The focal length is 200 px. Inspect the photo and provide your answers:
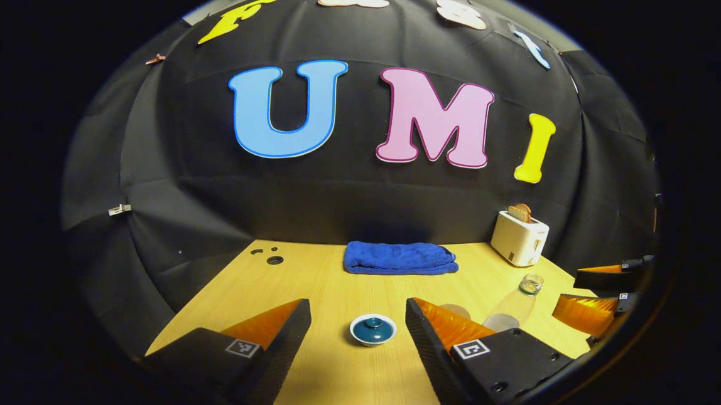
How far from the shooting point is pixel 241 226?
0.61 m

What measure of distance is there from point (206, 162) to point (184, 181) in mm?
141

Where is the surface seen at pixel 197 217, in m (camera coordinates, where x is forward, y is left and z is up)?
(0.544, 0.581, -0.051)

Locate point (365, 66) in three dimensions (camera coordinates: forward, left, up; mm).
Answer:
(415, -16, 410)

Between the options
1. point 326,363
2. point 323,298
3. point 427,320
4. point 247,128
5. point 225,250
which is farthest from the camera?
point 225,250

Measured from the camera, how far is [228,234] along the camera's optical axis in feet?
2.04

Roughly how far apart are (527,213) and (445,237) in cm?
32.4

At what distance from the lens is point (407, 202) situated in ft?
1.93

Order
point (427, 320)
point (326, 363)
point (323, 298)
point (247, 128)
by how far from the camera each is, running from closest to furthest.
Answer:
point (427, 320), point (326, 363), point (323, 298), point (247, 128)

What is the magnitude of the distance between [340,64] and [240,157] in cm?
40.2

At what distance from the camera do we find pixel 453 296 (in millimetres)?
404

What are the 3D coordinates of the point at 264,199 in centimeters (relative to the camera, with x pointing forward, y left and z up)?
(56.8, 29.4, 1.3)

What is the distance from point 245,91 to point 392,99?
15.66 inches

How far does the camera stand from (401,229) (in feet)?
2.07

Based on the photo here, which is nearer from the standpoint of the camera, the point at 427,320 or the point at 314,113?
the point at 427,320

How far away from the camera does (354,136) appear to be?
1.629 ft

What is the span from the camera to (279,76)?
406mm

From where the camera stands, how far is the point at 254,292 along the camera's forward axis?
39.8 centimetres

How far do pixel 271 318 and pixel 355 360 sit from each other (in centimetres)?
25.5

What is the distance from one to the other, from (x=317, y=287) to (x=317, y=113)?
0.50 meters

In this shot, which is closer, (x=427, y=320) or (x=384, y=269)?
(x=427, y=320)

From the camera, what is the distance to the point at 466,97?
44.4cm

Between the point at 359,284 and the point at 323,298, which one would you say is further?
the point at 359,284
